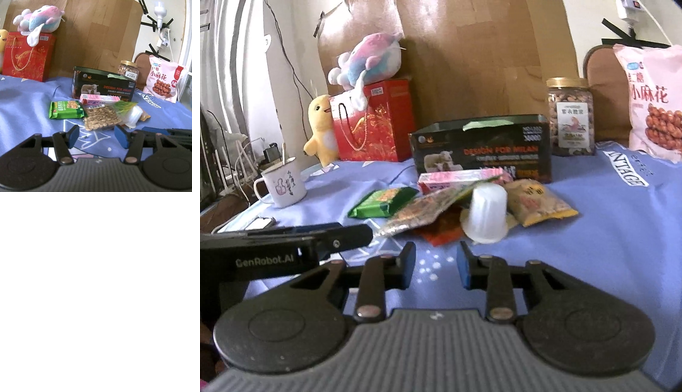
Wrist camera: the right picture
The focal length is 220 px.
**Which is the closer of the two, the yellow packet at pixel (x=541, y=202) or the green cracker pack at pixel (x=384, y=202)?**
That's the yellow packet.

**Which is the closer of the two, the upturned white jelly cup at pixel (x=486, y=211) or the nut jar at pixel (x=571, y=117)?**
That's the upturned white jelly cup.

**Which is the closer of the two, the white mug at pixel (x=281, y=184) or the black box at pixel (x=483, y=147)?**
That's the black box.

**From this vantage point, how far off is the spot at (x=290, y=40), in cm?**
57.4 cm.

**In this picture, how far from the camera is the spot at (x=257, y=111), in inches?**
Maybe 25.5 in.

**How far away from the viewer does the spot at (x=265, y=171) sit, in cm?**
Roughly 36.6 cm from the viewpoint.

